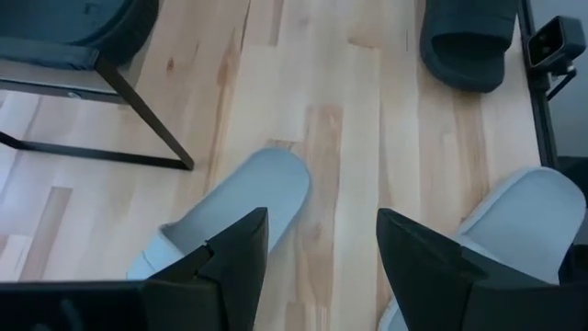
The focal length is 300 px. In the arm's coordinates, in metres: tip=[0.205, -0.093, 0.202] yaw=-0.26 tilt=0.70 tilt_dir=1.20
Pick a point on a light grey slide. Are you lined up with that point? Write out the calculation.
Light grey slide: at (268, 183)
Where the gripper would land if lowered straight down: (288, 256)
Gap right in the image: about -0.021 m
Gap up in the image: about 0.068 m
Image right, in the arm's axes = (cos(yaw), sin(yaw)) = (cos(-0.26), sin(-0.26)) = (0.966, -0.257)
Image up, in the arm's axes = (-sin(yaw), cos(yaw)) = (0.257, 0.966)
Move = gap right * image right + gap up * image up = -0.021 * (0.966, -0.257) + 0.068 * (0.257, 0.966) = (-0.003, 0.071) m
Target = tip + move = (0.205, -0.093) + (-0.003, 0.071) = (0.202, -0.022) m
Distance to move = sqrt((-0.003)^2 + 0.071^2) = 0.071 m
Lined up (within 0.02 m)? 0.071 >= 0.02, so no
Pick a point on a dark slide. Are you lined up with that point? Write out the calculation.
Dark slide: at (469, 26)
Where the gripper would land if lowered straight down: (288, 256)
Gap right in the image: about 0.197 m
Gap up in the image: about 0.244 m
Image right, in the arm's axes = (cos(yaw), sin(yaw)) = (cos(-0.26), sin(-0.26)) = (0.966, -0.257)
Image up, in the arm's axes = (-sin(yaw), cos(yaw)) = (0.257, 0.966)
Move = gap right * image right + gap up * image up = 0.197 * (0.966, -0.257) + 0.244 * (0.257, 0.966) = (0.253, 0.185) m
Target = tip + move = (0.205, -0.093) + (0.253, 0.185) = (0.458, 0.092) m
Distance to move = sqrt(0.253^2 + 0.185^2) = 0.313 m
Lined up (within 0.02 m)? 0.313 >= 0.02, so no
